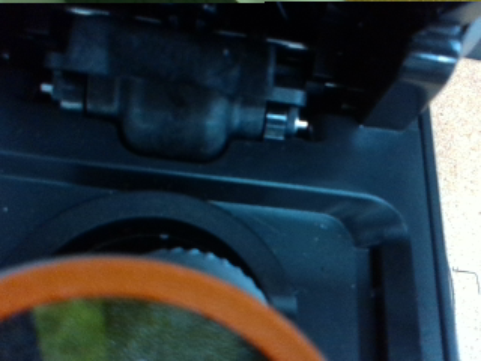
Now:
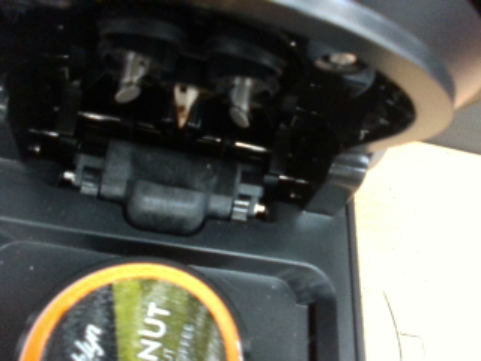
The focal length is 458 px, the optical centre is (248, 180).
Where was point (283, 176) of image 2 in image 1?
[331, 84]
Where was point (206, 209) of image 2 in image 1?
[229, 126]
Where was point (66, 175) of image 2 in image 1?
[44, 88]
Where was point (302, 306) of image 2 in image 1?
[362, 249]
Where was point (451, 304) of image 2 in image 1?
out of view
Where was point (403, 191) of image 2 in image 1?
[457, 116]
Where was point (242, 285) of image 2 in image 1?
[282, 224]
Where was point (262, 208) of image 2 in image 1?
[304, 124]
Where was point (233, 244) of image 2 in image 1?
[268, 171]
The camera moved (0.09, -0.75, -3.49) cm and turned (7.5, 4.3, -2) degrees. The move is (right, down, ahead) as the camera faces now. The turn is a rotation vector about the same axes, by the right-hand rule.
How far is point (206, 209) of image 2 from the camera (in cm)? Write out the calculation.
In image 1: (229, 126)
Lens distortion: small
Without the rotation = (229, 126) rotated by (-7.5, -4.3, 2) degrees = (195, 185)
Parallax in y = 185 - 209 = -24 px
Pixels from centre = 185 - 180 = 5 px
Depth = (focal length * move down - pixels from centre * move ahead) / parallax = (458 * (-0.75) - 5 * (-3.49)) / (-24) = (-343.5 - (-17.45)) / (-24) = -326.05 / (-24) = 13.6 cm
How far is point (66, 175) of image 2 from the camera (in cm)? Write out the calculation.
In image 1: (44, 88)
Lens distortion: small
Without the rotation = (44, 88) rotated by (-7.5, -4.3, 2) degrees = (8, 139)
Parallax in x = 8 - 66 = -58 px
Pixels from centre = 8 - 248 = -240 px
Depth = (focal length * move right - pixels from centre * move ahead) / parallax = (458 * 0.09 - (-240) * (-3.49)) / (-58) = (41.22 - 837.6) / (-58) = -796.38 / (-58) = 13.7 cm
